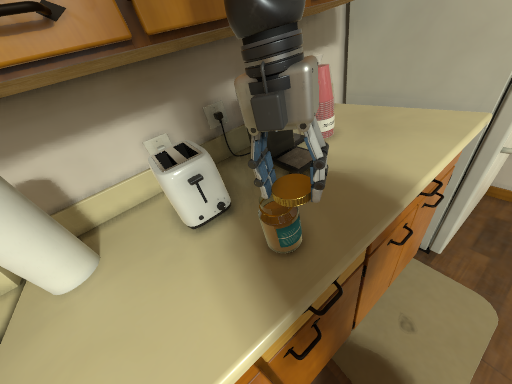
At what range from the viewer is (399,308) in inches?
40.19

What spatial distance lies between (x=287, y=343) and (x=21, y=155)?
0.82 meters

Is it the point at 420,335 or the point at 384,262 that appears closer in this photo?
the point at 384,262

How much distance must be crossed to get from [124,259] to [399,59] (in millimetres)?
1257

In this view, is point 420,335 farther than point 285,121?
Yes

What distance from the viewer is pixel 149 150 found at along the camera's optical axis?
65.9cm

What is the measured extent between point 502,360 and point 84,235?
1.70m

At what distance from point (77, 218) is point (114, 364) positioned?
0.48 metres

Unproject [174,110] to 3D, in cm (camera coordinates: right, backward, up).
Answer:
(-28.1, -66.3, 28.1)

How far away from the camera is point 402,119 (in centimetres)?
73.7

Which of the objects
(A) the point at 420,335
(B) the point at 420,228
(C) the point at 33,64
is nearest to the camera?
(C) the point at 33,64

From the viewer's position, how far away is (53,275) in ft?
1.40

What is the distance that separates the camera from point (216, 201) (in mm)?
513

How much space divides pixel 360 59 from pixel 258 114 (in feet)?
3.50

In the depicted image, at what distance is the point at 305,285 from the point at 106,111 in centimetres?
69.8

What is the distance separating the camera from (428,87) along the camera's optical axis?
79.9cm

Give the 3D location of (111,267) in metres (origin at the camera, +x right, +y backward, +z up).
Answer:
(-0.366, -0.488, -0.191)

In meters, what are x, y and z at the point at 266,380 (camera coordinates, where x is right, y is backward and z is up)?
(0.025, -0.452, -0.443)

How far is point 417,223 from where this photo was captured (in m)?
0.77

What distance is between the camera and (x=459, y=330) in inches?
35.57

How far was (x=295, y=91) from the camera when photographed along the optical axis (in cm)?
19.4

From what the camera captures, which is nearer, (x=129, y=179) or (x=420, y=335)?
(x=129, y=179)

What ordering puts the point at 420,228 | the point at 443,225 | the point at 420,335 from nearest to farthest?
the point at 420,228
the point at 420,335
the point at 443,225
